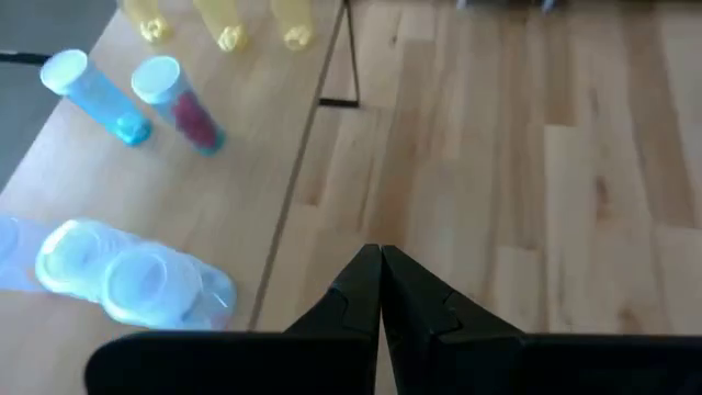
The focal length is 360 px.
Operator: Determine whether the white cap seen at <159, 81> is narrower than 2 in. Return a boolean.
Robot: True
